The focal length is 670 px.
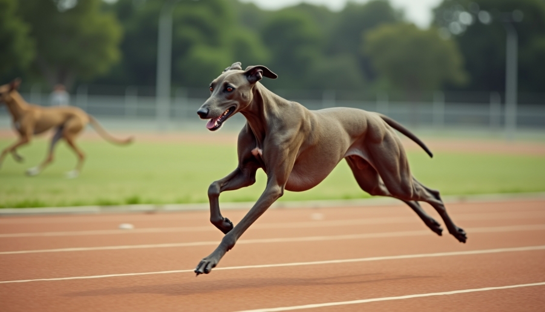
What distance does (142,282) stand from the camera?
641 centimetres

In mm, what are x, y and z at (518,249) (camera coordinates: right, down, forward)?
(3286, 1243, 9000)

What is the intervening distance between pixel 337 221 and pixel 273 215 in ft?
4.03

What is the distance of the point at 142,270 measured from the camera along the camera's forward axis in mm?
7027

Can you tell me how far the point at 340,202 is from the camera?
13.5 m

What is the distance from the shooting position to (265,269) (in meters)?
7.26

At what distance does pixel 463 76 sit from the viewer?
2810 inches

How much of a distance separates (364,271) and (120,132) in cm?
3561

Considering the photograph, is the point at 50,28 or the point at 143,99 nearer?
the point at 143,99

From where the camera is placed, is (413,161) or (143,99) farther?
(143,99)

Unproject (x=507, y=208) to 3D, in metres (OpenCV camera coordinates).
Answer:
(4.71, 1.04, 13.48)

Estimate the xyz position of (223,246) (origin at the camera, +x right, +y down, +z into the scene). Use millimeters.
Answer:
(-432, 799, 5941)

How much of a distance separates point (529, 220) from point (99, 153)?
1841cm

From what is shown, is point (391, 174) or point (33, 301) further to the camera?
point (391, 174)

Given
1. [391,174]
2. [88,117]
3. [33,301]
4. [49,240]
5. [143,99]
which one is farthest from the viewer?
[143,99]

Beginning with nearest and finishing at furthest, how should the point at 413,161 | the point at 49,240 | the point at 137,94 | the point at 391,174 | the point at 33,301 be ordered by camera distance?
the point at 33,301
the point at 391,174
the point at 49,240
the point at 413,161
the point at 137,94

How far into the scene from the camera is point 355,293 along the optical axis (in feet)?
20.3

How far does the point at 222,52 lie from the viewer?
7819 centimetres

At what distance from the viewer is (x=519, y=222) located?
461 inches

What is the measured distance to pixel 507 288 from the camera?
21.5 feet

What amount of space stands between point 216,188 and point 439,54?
217 ft

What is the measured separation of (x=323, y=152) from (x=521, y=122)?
4572 centimetres

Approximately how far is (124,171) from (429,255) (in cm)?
1270
